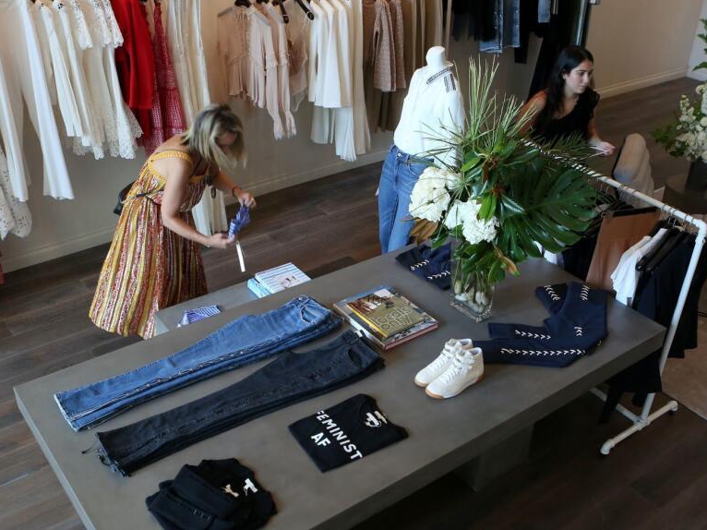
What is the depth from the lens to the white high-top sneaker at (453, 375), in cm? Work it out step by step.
Edges: (480, 349), (433, 398)
Actual span across the line of sight ≈ 19.2 cm
Span in the image = √((480 - 433)² + (398 - 349)²) = 68 px
Focal length ≈ 720 px
Depth = focal length · actual span / span in the image = 720 · 19.2 / 68 = 203.3 cm
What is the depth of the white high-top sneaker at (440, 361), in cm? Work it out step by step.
Edges: (417, 385), (469, 338)
Actual span across the line of sight ≈ 20.4 cm
Span in the image = √((469 - 417)² + (385 - 338)²) = 70 px
Depth = focal length · actual span / span in the image = 720 · 20.4 / 70 = 209.8 cm
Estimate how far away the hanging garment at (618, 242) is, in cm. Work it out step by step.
Edges: (651, 208), (593, 286)
Actual span across the line of sight ≈ 35.5 cm
Span in the image = √((651 - 593)² + (286 - 208)²) = 97 px
Depth = focal length · actual span / span in the image = 720 · 35.5 / 97 = 263.5 cm
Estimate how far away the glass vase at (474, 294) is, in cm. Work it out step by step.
Edges: (452, 260), (485, 320)
Actual span across the line of sight ≈ 22.7 cm
Span in the image = √((485 - 452)² + (320 - 260)²) = 68 px
Depth = focal length · actual span / span in the image = 720 · 22.7 / 68 = 240.4 cm
